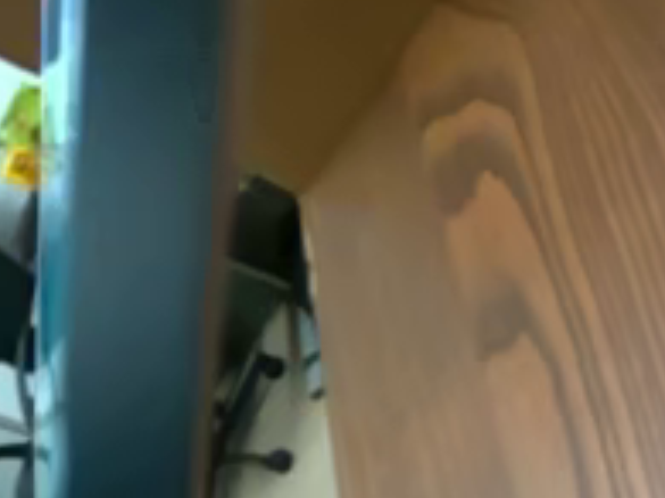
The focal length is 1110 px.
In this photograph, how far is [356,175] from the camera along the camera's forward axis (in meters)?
0.822

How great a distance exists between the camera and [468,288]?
2.078 ft

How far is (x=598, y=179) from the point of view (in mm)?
567

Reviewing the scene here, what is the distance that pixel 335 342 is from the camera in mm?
756

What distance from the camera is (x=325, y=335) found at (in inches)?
30.37

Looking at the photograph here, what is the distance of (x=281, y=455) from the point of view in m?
2.557

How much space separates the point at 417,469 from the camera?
61.0cm

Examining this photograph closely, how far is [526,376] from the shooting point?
55.5cm

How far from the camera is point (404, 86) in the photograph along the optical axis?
2.648 ft
